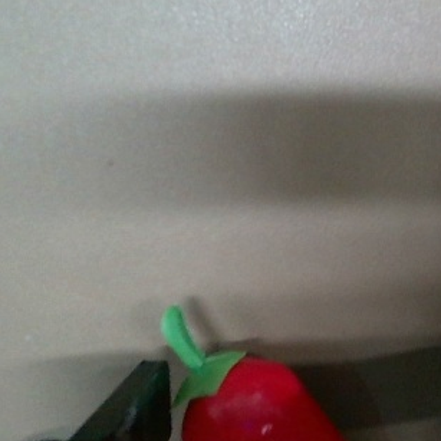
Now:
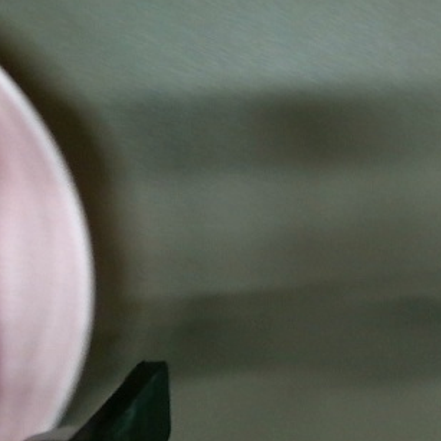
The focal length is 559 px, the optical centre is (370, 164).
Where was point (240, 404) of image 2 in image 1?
out of view
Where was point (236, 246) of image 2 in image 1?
out of view
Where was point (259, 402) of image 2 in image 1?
out of view
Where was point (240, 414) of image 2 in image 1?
out of view
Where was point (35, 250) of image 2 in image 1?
out of view
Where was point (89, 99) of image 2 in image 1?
out of view
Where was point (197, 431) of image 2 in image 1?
out of view
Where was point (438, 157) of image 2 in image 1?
out of view
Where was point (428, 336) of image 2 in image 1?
out of view
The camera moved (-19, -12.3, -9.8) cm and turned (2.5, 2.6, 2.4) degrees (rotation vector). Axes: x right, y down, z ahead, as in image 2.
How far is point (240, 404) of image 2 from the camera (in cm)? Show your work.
In image 1: out of view, so can't triangulate
Depth by eye ≈ 21.1 cm
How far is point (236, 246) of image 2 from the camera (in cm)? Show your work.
In image 1: out of view, so can't triangulate
Depth by eye ≈ 20.2 cm
